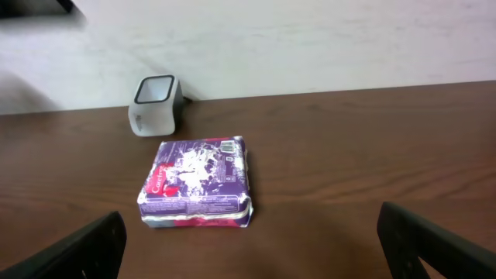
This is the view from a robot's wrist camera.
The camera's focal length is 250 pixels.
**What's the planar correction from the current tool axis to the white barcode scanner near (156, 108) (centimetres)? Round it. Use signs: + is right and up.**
[-17, -7]

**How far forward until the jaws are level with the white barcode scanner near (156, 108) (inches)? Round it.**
15

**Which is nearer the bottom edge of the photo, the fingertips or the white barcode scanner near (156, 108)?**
the fingertips

